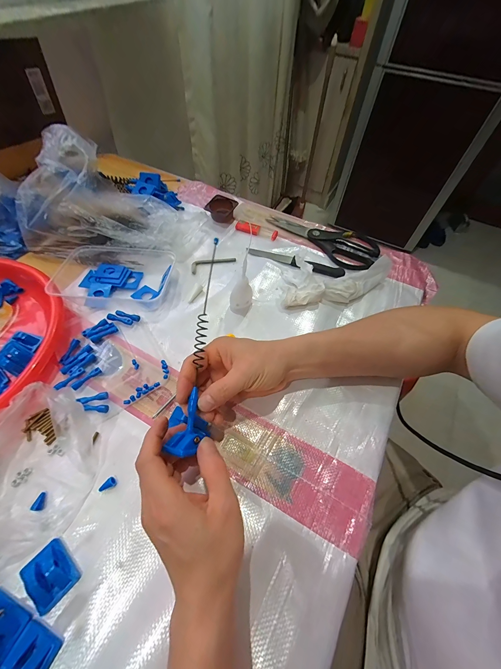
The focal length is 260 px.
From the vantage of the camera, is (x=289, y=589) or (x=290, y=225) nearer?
(x=289, y=589)

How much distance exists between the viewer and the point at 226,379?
10.44 inches

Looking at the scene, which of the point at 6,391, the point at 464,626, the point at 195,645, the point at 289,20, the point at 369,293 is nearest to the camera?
the point at 195,645

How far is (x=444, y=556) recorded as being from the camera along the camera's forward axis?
25.7cm

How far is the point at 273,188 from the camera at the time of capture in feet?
5.56

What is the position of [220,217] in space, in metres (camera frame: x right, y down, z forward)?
(-0.061, -0.239, 0.526)

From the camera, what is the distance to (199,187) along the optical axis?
585 mm

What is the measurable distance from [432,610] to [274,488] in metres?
0.16

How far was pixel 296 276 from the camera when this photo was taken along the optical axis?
43.2 cm

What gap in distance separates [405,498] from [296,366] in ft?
1.16

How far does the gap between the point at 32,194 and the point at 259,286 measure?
386 millimetres

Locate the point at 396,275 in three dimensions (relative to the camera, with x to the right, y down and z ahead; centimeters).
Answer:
(26.4, -10.7, 46.7)

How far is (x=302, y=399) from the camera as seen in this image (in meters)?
0.33

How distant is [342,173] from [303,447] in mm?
2019

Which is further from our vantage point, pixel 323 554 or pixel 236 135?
pixel 236 135

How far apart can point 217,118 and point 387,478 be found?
4.124 feet

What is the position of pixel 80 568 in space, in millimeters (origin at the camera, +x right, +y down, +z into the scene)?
(-159, 218, 241)

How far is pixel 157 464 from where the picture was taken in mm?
213

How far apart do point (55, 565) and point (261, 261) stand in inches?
17.86

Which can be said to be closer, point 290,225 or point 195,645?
point 195,645

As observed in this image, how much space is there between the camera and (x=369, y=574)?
0.37 meters

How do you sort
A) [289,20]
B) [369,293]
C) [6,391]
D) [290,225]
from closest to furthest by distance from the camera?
[6,391] → [369,293] → [290,225] → [289,20]

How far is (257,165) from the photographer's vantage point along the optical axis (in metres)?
1.39
